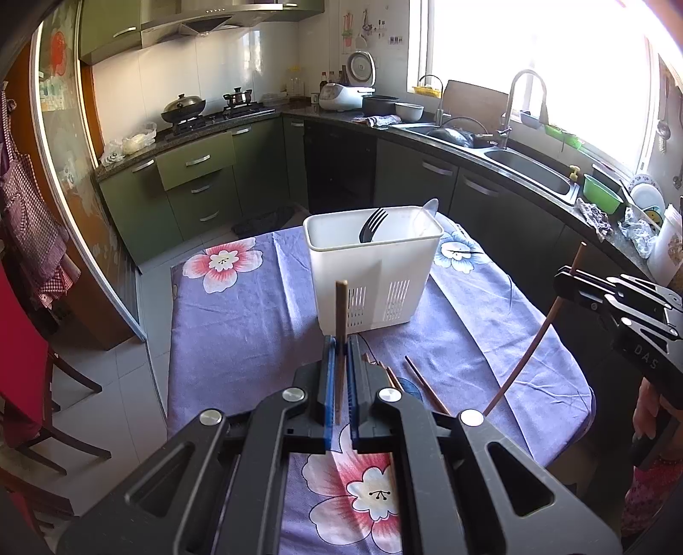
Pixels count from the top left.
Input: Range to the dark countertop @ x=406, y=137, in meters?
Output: 0.876
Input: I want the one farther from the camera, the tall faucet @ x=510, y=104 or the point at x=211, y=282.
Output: tall faucet @ x=510, y=104
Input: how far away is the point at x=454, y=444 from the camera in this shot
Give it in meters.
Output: 0.063
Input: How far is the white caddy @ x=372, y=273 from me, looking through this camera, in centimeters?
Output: 27.8
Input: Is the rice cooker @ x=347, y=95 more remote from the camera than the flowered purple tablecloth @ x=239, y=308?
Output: Yes
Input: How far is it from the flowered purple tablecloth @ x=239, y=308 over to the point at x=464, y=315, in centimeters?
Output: 35.6
